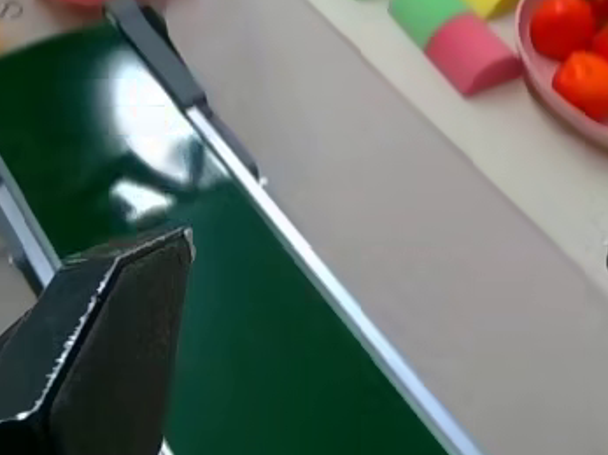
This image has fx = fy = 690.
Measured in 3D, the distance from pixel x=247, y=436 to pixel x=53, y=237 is 4.5 in.
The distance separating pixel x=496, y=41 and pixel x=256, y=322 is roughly 10.3 in.
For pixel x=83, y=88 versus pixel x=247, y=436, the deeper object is pixel x=83, y=88.
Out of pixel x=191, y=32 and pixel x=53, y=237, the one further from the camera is pixel x=191, y=32.
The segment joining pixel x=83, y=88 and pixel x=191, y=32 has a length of 5.6 in.
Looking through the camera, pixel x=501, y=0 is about 18.4 in away.
